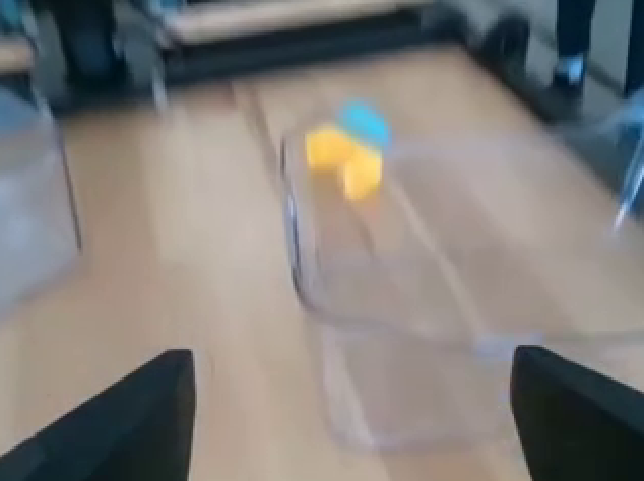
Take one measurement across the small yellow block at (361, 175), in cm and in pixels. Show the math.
Actual span ≈ 4.0 cm
Edge pixels: (361, 149), (361, 199)
Span in the image = 199 - 149 = 50 px
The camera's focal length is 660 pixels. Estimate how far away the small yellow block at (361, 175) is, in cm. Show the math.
Depth = focal length * actual span / span in the image = 660 * 4.0 / 50 = 52.8 cm
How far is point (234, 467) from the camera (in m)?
0.34
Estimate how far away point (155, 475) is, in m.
0.08
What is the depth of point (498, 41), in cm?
62.3
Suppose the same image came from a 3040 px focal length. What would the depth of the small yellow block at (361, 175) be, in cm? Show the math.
Depth = focal length * actual span / span in the image = 3040 * 4.0 / 50 = 243.2 cm
